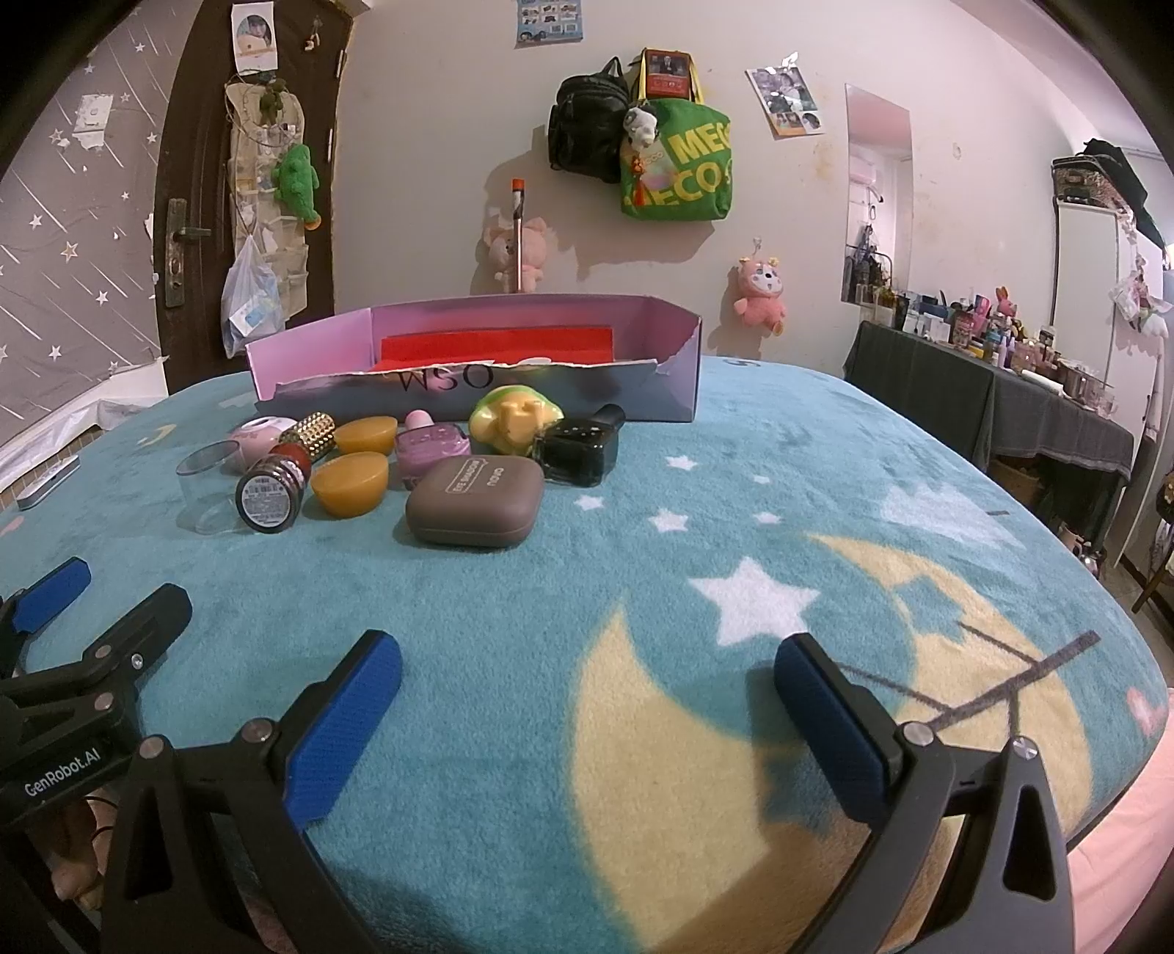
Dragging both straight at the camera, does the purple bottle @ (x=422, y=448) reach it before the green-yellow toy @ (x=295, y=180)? yes
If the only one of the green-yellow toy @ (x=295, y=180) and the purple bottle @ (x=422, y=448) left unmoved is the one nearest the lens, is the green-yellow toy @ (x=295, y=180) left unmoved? no
